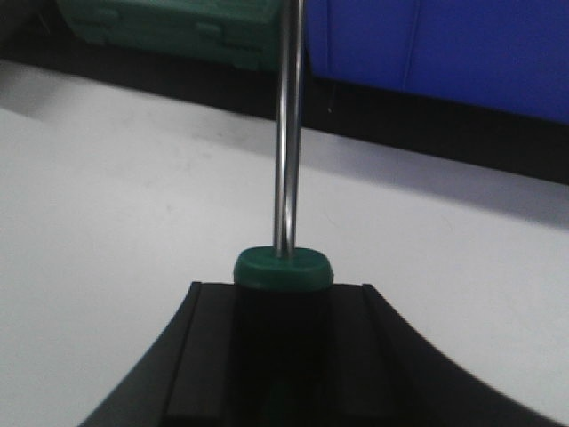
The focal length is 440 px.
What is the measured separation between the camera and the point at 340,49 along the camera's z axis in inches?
21.42

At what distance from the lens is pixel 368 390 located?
0.244ft

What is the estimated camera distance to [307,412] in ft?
0.310

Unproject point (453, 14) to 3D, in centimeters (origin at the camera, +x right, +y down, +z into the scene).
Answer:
(17.4, -18.8, 45.5)

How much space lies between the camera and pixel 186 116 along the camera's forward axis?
63.2 centimetres

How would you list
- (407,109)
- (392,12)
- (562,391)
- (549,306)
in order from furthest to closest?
(407,109), (392,12), (549,306), (562,391)

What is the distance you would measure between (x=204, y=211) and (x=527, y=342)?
366 mm

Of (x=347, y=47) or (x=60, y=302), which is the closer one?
(x=60, y=302)

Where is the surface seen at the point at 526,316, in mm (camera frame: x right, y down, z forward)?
(237, 114, 434)

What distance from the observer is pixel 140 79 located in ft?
2.171

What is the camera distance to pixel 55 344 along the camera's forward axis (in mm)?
453

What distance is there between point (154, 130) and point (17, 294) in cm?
26.5

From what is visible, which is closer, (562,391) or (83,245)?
(562,391)

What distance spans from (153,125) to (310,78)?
0.230 meters

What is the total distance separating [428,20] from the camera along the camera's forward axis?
1.544 feet

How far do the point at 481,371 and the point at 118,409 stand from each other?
0.419m

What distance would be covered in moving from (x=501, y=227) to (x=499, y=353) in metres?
0.142

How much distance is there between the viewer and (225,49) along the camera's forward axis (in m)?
0.596

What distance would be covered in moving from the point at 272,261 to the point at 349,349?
0.103ft

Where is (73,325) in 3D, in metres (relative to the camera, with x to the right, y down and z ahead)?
(-0.218, 0.131, 0.463)

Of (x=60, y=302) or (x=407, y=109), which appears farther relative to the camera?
(x=407, y=109)

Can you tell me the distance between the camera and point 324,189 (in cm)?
54.1

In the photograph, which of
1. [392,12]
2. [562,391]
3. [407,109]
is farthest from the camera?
[407,109]
